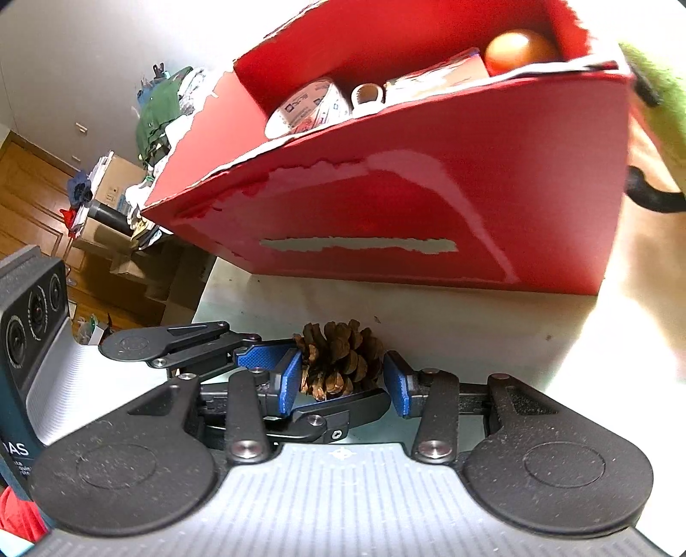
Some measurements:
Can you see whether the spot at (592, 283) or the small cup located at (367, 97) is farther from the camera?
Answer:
the small cup located at (367, 97)
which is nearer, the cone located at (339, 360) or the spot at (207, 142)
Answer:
the cone located at (339, 360)
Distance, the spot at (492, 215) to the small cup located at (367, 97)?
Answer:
19.8 centimetres
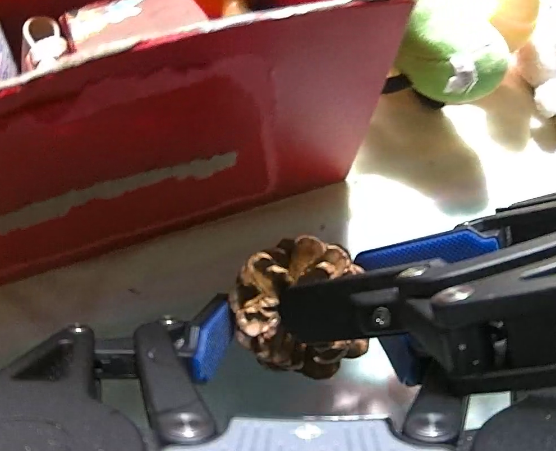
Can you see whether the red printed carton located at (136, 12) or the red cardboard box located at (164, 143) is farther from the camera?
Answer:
the red printed carton
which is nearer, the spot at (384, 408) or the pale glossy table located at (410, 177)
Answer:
the spot at (384, 408)
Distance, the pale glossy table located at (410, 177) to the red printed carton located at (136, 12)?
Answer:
20.5 centimetres
